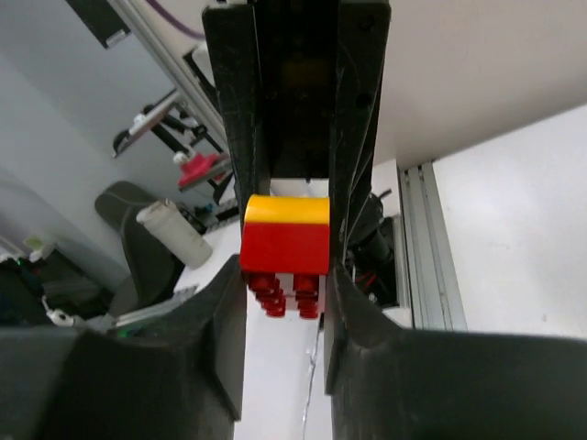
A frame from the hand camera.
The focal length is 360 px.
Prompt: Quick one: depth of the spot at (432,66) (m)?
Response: 0.671 m.

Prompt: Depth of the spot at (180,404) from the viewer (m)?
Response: 0.065 m.

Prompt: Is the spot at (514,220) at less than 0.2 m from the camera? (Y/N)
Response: N.

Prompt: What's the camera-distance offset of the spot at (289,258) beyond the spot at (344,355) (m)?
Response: 0.049 m.

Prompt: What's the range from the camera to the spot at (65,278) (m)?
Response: 2.702 m.

